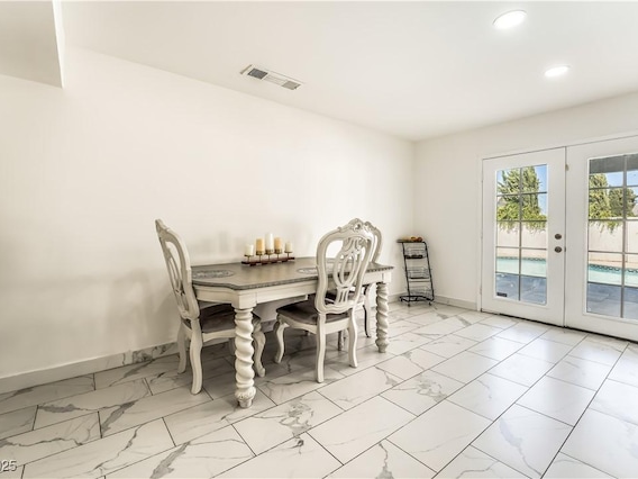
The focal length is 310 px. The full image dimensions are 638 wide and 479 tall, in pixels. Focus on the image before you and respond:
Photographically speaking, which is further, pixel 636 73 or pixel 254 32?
pixel 636 73

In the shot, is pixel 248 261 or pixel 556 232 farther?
pixel 556 232

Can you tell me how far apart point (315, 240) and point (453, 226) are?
2126 mm

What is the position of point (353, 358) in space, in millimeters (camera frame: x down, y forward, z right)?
(959, 2509, 274)

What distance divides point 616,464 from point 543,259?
8.66 feet

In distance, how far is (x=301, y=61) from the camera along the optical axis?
2493mm

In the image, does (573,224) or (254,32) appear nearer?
(254,32)

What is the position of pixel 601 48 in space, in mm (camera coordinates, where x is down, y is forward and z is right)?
(-1409, 2336, 2088)

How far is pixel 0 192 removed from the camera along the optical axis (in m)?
2.05

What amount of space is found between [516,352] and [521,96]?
8.25 feet

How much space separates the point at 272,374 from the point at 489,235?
3.31 m

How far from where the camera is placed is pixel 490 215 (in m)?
4.12

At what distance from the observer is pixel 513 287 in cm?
395

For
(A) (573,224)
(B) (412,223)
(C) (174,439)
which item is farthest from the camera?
(B) (412,223)

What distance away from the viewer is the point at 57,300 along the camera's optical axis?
2249 mm

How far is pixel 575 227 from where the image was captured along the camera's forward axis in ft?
11.3

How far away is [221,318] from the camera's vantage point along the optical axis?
2260 mm

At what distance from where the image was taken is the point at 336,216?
3930mm

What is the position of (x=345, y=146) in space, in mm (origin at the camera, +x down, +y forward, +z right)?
(-1201, 4013, 337)

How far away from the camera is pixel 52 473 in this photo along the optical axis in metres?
1.40

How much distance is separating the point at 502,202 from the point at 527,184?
334 millimetres

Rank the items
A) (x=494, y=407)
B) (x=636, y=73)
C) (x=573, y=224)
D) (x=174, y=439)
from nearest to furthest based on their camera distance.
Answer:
(x=174, y=439), (x=494, y=407), (x=636, y=73), (x=573, y=224)

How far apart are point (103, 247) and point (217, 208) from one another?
38.2 inches
